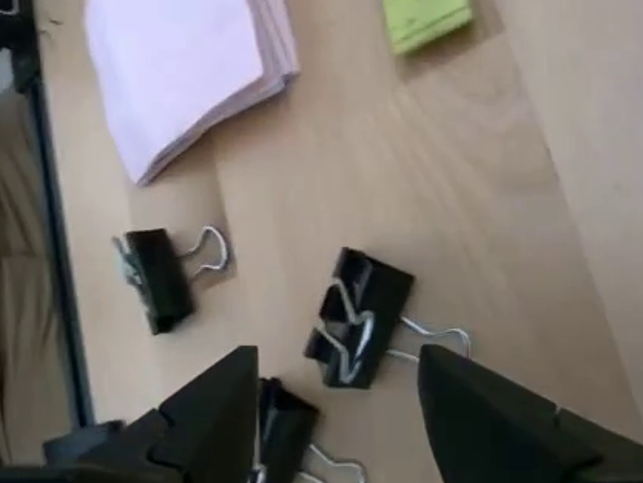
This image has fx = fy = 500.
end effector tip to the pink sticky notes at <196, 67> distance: 0.107 m
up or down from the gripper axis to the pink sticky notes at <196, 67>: up
